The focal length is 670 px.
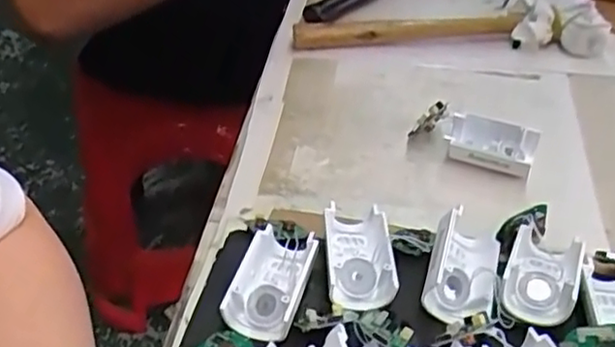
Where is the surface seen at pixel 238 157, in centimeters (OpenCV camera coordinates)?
(-4.7, -1.1, 45.8)

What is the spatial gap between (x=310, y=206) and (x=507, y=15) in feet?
0.876

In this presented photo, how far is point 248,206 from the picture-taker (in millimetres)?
418

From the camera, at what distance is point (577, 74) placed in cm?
52.6

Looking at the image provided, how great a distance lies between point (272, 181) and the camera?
17.04 inches

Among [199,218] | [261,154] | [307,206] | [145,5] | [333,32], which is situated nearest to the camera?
[307,206]

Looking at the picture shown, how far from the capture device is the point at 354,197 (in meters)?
0.417

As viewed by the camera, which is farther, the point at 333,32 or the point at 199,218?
the point at 199,218

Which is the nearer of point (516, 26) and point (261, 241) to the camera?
point (261, 241)

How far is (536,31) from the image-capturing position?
0.539 m

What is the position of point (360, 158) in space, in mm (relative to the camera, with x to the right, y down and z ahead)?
(37, -10, 461)

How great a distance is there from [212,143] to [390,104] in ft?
1.820

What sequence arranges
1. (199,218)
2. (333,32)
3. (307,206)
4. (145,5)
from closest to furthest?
1. (307,206)
2. (333,32)
3. (145,5)
4. (199,218)

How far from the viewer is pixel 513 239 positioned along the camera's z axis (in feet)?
1.194

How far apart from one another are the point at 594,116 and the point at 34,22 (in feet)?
1.723

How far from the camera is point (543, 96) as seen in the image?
0.518m

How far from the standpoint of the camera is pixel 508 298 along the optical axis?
1.064 feet

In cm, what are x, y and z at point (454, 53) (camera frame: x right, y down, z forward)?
(12.1, -9.8, 54.7)

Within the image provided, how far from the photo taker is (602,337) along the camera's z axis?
0.982 ft

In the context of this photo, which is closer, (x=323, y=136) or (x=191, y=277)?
(x=191, y=277)

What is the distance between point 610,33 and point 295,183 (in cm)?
30.1

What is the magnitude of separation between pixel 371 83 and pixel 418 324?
0.236m
